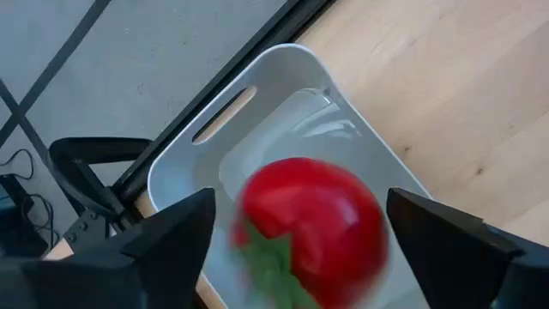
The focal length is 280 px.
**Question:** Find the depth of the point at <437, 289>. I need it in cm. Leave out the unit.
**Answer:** 8.1

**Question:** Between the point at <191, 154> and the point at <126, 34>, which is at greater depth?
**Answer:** point at <126, 34>

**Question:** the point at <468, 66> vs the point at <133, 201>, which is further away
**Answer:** point at <133, 201>

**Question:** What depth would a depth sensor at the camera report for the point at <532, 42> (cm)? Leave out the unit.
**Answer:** 18.3

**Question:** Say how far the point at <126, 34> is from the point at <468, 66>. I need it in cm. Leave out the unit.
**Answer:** 147.9

